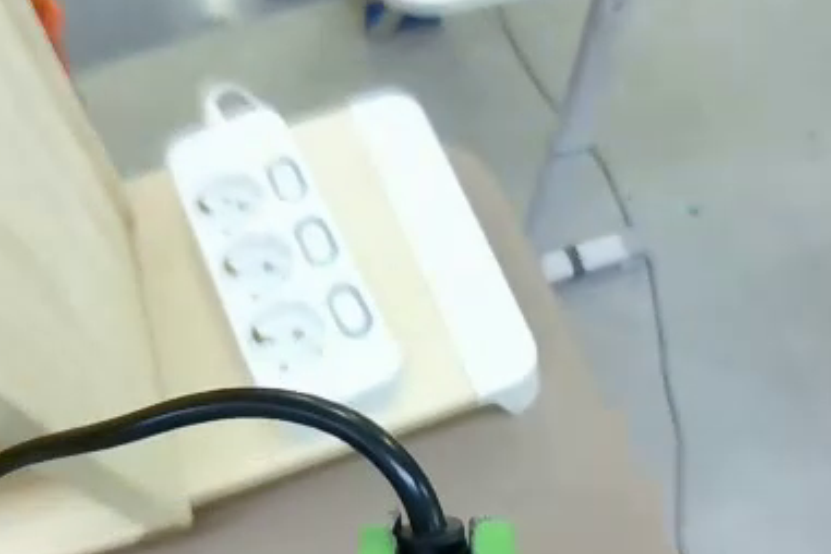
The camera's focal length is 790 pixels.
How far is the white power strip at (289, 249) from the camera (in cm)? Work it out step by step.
Physical size ≈ 6.6 cm
Opposite edges: (216, 286), (333, 227)
Size in the image = sqrt((333 - 216)^2 + (286 - 227)^2) = 131 px
Distance from the camera = focal length * physical size / size in the image = 790 * 6.6 / 131 = 39.8 cm
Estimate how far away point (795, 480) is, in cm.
136.0
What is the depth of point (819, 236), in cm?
155.8
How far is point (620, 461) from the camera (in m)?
0.449
